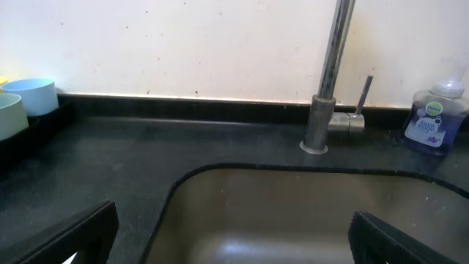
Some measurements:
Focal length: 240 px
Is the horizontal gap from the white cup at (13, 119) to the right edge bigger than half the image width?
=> Yes
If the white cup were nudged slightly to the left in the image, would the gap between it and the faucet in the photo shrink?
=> No
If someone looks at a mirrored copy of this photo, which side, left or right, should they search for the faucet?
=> Left
